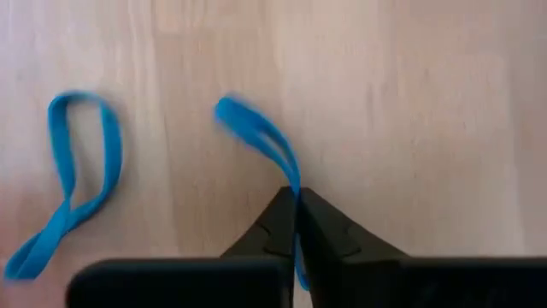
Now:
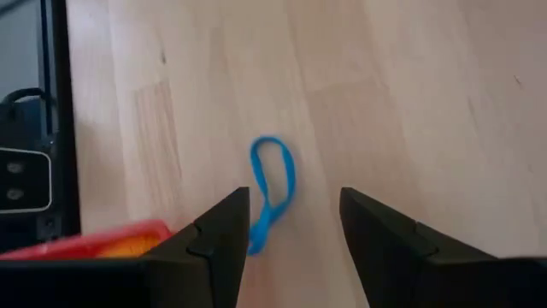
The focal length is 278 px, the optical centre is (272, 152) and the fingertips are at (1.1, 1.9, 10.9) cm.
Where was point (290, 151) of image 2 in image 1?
[117, 118]
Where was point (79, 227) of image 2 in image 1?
out of view
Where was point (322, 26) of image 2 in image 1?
out of view
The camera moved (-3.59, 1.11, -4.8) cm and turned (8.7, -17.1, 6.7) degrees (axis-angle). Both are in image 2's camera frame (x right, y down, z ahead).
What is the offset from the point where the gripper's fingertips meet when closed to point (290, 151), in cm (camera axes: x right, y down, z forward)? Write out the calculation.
In image 1: (117, 118)
Lens distortion: small
Without the rotation = (117, 118) rotated by (-8.7, 17.1, -6.7) degrees = (213, 174)
Shift in x = 213 - 290 = -77 px
Pixels from centre = 213 - 272 = -59 px
Depth = (focal length * move right - pixels from centre * move ahead) / shift = (278 * (-3.59) - (-59) * (-4.8)) / (-77) = (-998.02 - 283.2) / (-77) = -1281.22 / (-77) = 16.6 cm
Right of the camera = (x - centre x) * depth / focal length = (290 - 272) * 16.6 / 278 = 1.1 cm
Down from the camera = (y - centre y) * depth / focal length = (151 - 152) * 16.6 / 278 = -0.1 cm
From the fingertips = (right, down, depth) - fingertips = (1.1, -0.1, 16.6) - (1.1, 1.9, 10.9) = (0.0, -2.0, 5.7) cm
Between the fingers? no
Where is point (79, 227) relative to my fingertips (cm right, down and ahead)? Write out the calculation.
In image 1: out of view, so can't triangulate
Depth: about 20.7 cm
Right of the camera = (x - centre x) * depth / focal length = (79 - 272) * 20.7 / 278 = -14.4 cm
Down from the camera = (y - centre y) * depth / focal length = (227 - 152) * 20.7 / 278 = 5.6 cm
From the fingertips = (right, down, depth) - fingertips = (-14.4, 5.6, 20.7) - (1.1, 1.9, 10.9) = (-15.5, 3.7, 9.8) cm
Between the fingers? no
